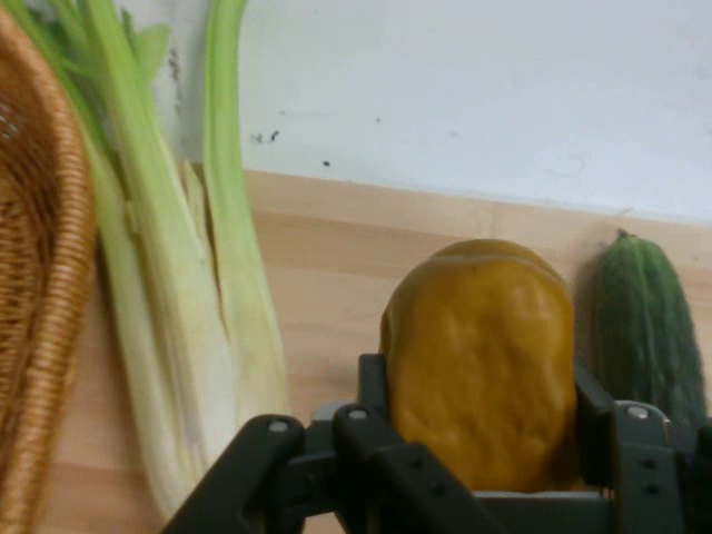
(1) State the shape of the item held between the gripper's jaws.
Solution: rounded, lumpy oval
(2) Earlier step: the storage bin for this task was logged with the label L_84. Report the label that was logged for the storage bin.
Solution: The storage bin was logged with the label L_84.
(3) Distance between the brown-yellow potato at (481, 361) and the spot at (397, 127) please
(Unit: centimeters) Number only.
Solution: 20.0
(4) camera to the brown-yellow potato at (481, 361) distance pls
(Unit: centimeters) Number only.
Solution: 14.8
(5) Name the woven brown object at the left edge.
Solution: a wicker basket
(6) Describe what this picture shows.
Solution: A black gripper holds a lumpy yellow-brown object above a wooden surface, with celery, a dark green vegetable and a wicker basket nearby.
